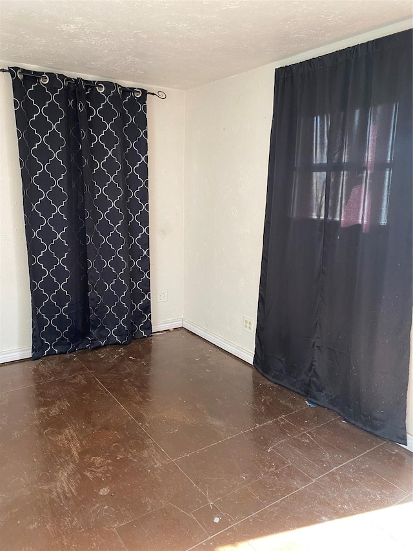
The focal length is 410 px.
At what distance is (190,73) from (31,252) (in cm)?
179

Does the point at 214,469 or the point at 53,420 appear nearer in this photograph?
the point at 214,469

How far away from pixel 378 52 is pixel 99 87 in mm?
2019

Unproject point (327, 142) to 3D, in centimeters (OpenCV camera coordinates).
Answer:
(71, -78, 239)

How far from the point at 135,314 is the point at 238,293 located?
0.99 meters

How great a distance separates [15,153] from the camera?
2.98m

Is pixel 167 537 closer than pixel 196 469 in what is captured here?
Yes

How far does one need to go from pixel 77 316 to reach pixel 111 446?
4.66 ft

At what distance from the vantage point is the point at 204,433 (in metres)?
2.32

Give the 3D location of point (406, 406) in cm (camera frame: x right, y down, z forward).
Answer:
(108, 70, 218)

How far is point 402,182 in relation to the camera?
2021mm

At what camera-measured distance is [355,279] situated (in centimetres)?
230

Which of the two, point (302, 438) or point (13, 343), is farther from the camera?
point (13, 343)

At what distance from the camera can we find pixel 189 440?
7.36 feet

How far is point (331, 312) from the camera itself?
2.48 metres

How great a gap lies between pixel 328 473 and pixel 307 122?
1.98m

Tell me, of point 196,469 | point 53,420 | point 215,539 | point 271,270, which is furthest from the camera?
point 271,270

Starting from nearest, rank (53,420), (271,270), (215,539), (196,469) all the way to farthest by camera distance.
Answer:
1. (215,539)
2. (196,469)
3. (53,420)
4. (271,270)

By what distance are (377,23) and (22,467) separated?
2.83 metres

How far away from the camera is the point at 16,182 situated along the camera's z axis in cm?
301

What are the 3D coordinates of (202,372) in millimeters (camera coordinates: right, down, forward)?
(-32, 731, 3064)

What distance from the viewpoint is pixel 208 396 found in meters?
2.72

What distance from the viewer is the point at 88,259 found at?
3.28 metres
